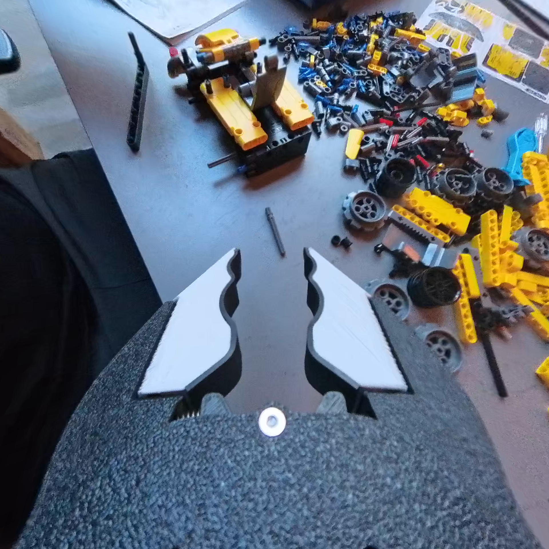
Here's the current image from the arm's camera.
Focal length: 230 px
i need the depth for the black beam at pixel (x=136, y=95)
8.5 in
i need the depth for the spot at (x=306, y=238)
7.8 in
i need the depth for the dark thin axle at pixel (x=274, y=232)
7.5 in
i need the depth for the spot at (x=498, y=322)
7.2 in
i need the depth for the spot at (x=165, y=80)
9.2 in
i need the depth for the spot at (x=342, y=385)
2.6 in
